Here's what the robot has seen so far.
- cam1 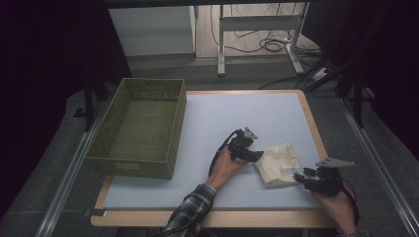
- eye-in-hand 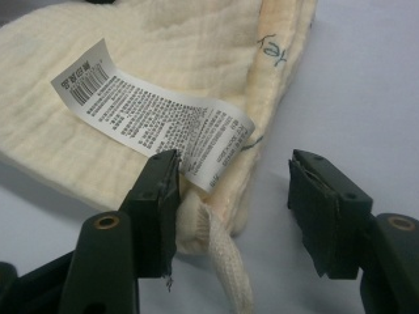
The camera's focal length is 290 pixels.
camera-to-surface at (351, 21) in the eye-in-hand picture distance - 156 millimetres
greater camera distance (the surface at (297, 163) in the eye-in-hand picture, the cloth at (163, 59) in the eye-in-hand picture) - the cloth at (163, 59) in the eye-in-hand picture
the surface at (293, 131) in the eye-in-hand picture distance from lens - 127 millimetres
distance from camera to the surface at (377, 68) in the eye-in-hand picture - 139 millimetres
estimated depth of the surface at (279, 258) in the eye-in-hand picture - 105 millimetres
